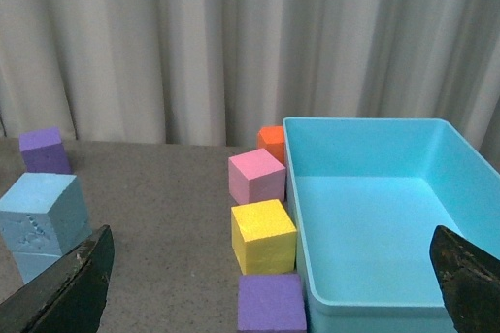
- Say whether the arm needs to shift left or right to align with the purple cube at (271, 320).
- Right!
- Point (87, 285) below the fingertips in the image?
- Yes.
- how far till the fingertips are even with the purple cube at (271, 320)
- 13.2cm forward.
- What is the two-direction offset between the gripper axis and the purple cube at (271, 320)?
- 2.4cm right, 21.7cm down.
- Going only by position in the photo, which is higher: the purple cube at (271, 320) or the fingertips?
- The fingertips.
